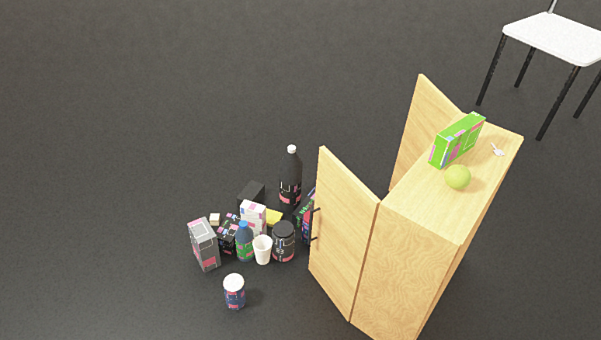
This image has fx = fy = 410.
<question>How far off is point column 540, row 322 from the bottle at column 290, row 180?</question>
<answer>0.99 m</answer>
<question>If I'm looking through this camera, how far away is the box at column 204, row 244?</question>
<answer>1.38 m</answer>
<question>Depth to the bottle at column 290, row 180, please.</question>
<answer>1.58 m</answer>
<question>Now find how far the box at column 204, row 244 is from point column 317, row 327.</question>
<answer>0.46 m</answer>
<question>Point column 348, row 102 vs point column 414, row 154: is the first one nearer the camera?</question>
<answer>no</answer>
